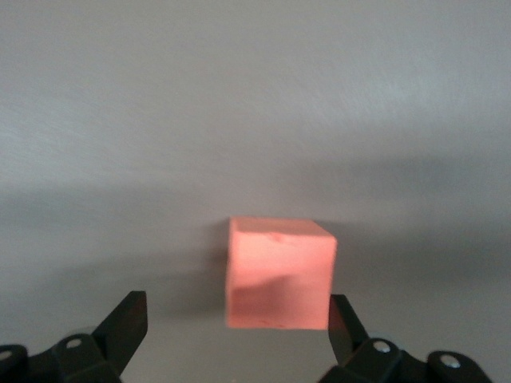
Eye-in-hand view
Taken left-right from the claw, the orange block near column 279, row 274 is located 2 centimeters to the right.
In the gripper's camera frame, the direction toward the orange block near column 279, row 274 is up.
